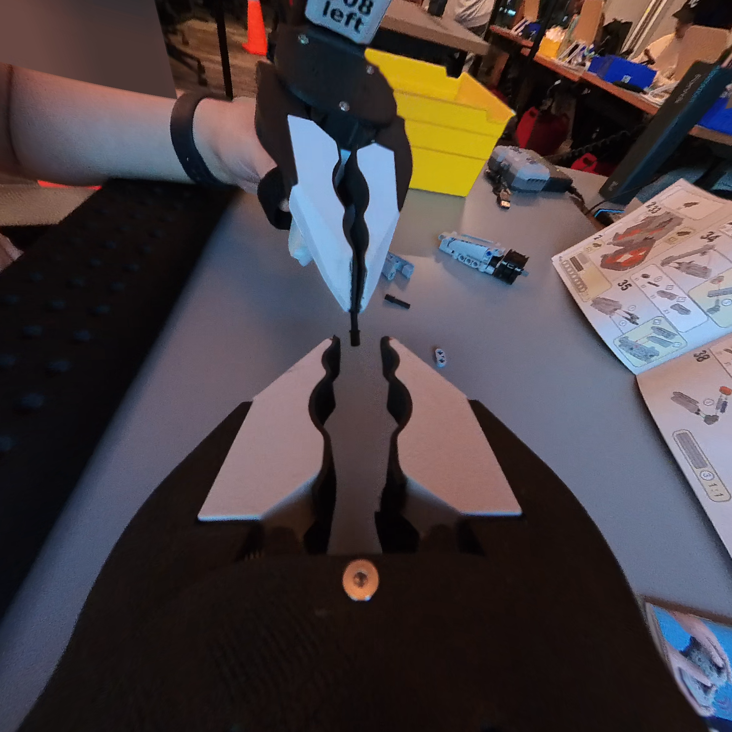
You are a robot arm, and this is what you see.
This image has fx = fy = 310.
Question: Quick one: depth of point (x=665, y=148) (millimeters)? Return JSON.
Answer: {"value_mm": 483}

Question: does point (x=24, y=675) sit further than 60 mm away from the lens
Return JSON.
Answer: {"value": true}

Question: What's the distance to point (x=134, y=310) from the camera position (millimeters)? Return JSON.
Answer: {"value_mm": 193}

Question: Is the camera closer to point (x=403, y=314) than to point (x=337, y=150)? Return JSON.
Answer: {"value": false}

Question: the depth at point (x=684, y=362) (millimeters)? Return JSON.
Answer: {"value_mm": 240}

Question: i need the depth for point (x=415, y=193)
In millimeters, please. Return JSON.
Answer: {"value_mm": 421}

